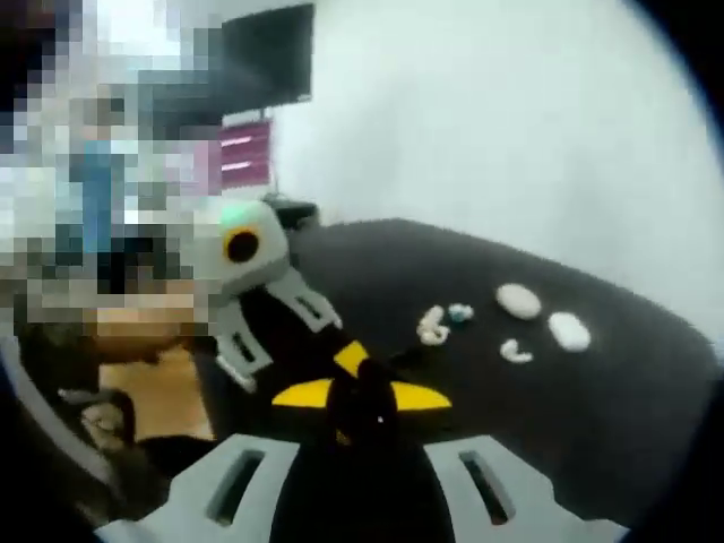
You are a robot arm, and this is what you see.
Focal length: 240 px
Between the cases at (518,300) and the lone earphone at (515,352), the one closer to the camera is the lone earphone.
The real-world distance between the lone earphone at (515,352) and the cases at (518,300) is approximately 8.7 cm.
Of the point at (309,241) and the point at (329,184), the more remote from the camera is the point at (329,184).
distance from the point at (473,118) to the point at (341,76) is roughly 73.8 cm
